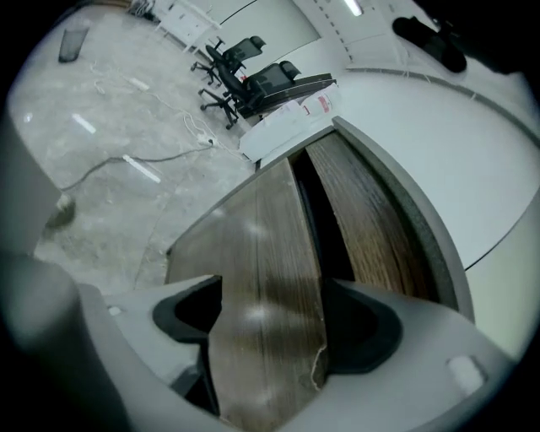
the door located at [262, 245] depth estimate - 12 cm
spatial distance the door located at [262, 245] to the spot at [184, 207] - 74 cm
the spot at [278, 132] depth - 123 cm
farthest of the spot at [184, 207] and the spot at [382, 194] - the spot at [184, 207]
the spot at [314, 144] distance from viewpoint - 16 cm
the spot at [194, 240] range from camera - 22 cm
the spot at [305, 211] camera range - 13 cm
